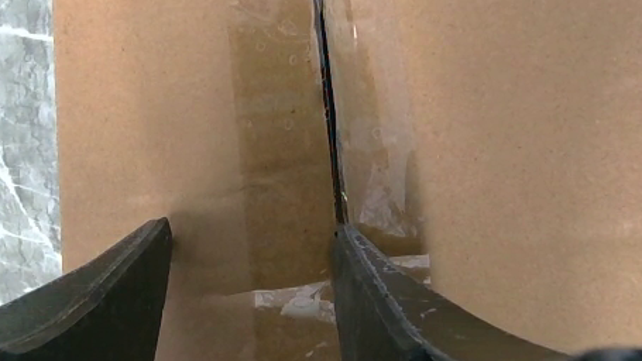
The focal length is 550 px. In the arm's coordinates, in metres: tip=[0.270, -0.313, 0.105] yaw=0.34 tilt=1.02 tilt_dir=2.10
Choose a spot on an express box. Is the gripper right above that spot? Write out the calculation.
Express box: at (500, 112)
Going straight down, the gripper lands at: (250, 238)
Error right in the picture ≈ 0.063 m
Error up in the picture ≈ 0.031 m
Picture right, in the arm's axes = (cos(yaw), sin(yaw)) = (cos(0.34), sin(0.34)) = (0.943, 0.333)
Picture up, in the arm's axes = (-sin(yaw), cos(yaw)) = (-0.333, 0.943)
Move = error right × picture right + error up × picture up = 0.063 × (0.943, 0.333) + 0.031 × (-0.333, 0.943) = (0.049, 0.050) m
Target = tip + move = (0.270, -0.313) + (0.049, 0.050) = (0.319, -0.263) m
Distance to move = √(0.049² + 0.050²) = 0.070 m
Lined up (within 0.02 m)? 0.070 ≥ 0.02, so no
